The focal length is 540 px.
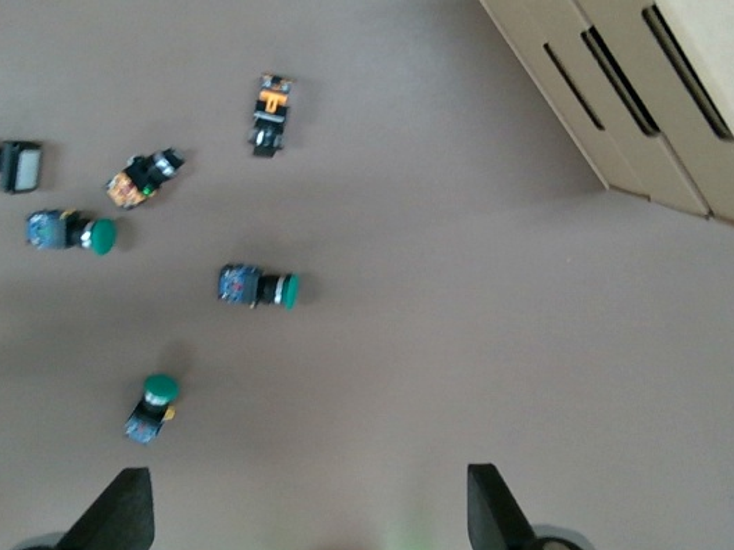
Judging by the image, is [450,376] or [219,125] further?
[450,376]

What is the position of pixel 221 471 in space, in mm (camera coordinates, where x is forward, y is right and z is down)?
(642, -177, 239)

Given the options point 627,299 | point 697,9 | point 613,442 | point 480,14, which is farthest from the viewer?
point 613,442

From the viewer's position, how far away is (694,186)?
1.252 feet

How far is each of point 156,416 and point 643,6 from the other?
0.574 metres

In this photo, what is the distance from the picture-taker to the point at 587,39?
36.9 centimetres

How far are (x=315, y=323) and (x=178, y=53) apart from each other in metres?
0.305

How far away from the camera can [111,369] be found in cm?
59.8

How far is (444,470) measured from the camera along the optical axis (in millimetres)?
649

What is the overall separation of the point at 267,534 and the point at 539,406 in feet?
1.222

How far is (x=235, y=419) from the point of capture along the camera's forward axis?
0.621 m

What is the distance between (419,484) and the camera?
65.3cm

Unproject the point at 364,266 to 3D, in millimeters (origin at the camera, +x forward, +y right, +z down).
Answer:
(572, -3, -9)

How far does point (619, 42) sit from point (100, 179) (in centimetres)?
47.5

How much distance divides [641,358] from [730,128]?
0.377 metres

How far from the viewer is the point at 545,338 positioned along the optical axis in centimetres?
60.2

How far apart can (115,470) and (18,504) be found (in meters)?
0.140

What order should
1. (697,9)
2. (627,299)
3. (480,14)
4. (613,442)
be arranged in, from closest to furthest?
(697,9)
(480,14)
(627,299)
(613,442)

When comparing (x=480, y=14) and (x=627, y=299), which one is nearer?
(x=480, y=14)

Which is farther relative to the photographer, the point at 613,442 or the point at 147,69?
the point at 613,442

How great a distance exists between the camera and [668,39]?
291mm

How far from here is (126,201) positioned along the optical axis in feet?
1.698

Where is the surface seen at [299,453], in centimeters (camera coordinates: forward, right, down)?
(63.7, -8.2, 21.4)
